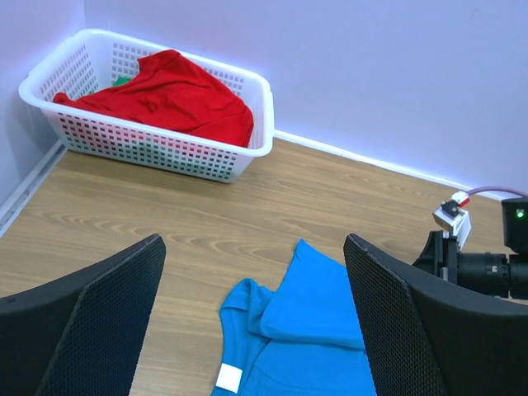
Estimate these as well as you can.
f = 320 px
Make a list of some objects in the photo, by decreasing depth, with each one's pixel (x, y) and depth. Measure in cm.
1. red cloth: [170, 91], 58.2 cm
2. white plastic laundry basket: [90, 60], 57.2 cm
3. blue cloth: [304, 337], 39.7 cm

